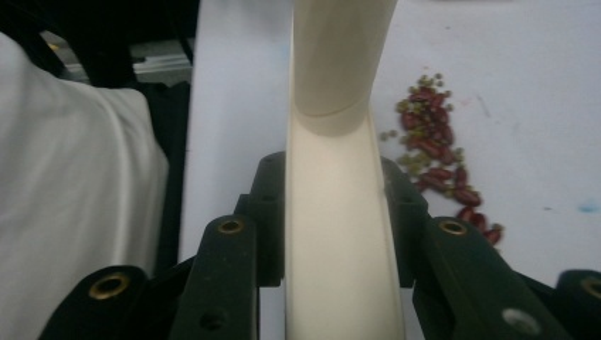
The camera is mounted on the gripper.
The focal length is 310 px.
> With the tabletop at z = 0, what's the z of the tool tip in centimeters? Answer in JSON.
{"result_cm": 6.2}
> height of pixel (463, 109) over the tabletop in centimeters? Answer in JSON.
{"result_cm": 0.0}
